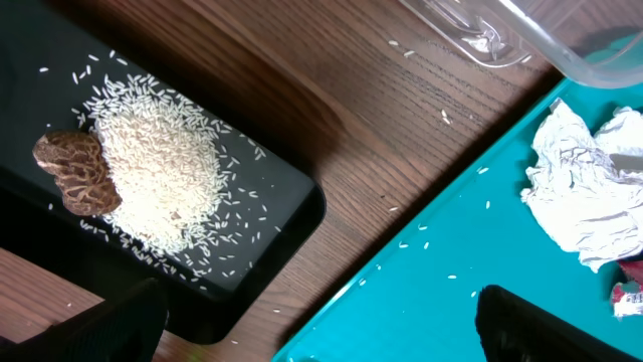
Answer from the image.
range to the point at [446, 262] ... 26.2 cm
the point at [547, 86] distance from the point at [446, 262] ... 14.4 cm
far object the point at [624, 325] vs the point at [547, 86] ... the point at [624, 325]
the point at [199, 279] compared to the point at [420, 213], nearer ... the point at [420, 213]
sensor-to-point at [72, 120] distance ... 23.6 cm
